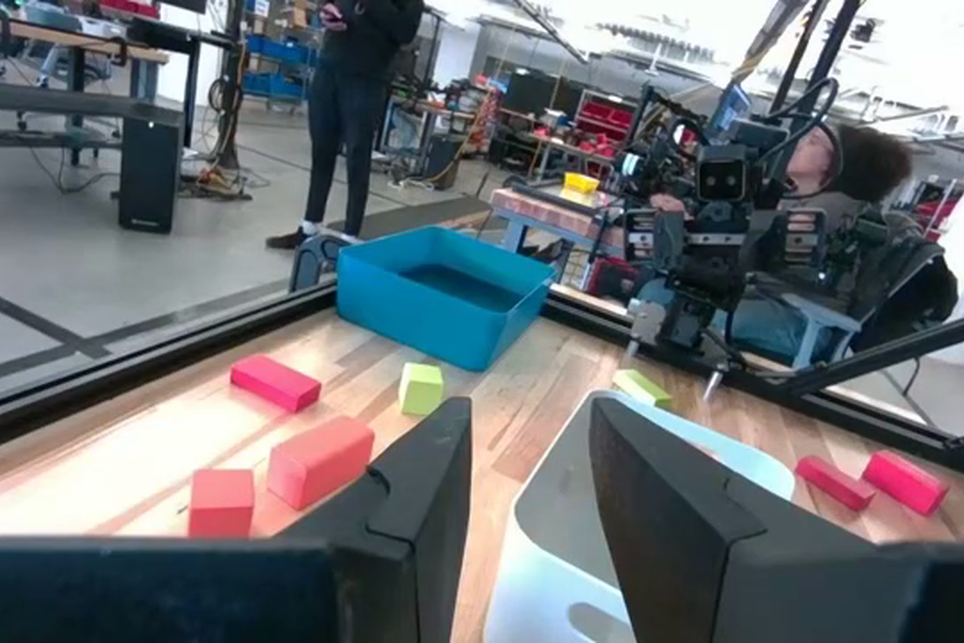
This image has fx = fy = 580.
Suppose a toy car drives from the orange-red block located at x=318, y=461 straight to the photo's right side. Does it have to cross the middle of the photo?
[A] yes [B] no

[A]

Hit the orange-red block located at x=318, y=461 from its right side, as seen in the image: would it move toward the picture's middle?
[A] no [B] yes

[A]

